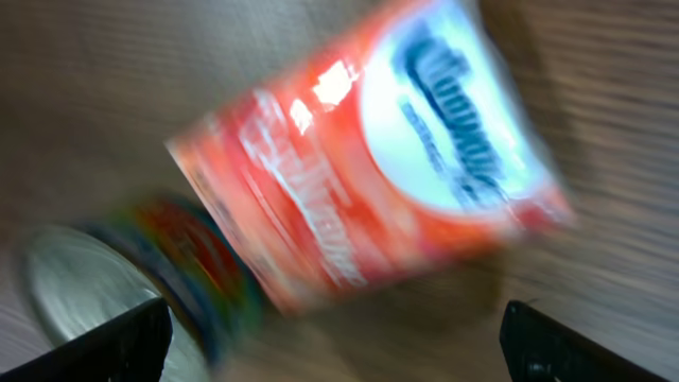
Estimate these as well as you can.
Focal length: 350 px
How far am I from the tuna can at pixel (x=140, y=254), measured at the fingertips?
5.7 centimeters
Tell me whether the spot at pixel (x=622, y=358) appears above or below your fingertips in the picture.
below
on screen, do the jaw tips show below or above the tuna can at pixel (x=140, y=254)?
below
